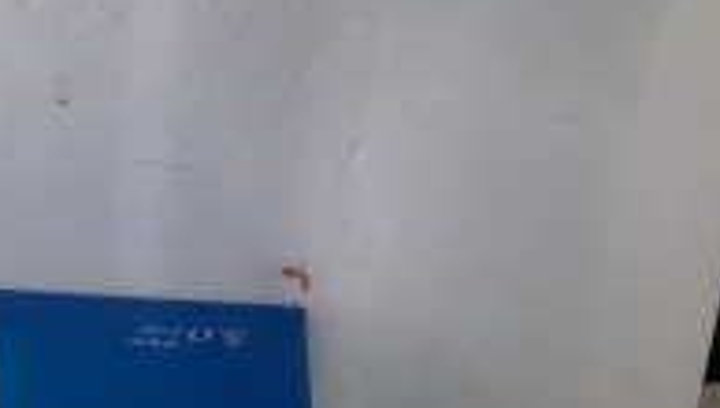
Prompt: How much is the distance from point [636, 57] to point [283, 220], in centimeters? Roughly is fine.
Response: ~12 centimeters

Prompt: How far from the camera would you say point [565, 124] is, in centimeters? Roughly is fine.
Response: Around 26 centimeters.

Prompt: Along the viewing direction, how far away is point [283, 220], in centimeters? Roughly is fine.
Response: It's roughly 26 centimeters from the lens.

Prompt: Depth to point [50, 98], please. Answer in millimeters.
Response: 245 millimeters from the camera.

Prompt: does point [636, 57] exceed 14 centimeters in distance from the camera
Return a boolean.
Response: true

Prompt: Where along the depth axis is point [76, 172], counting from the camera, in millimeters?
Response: That's 251 millimeters.

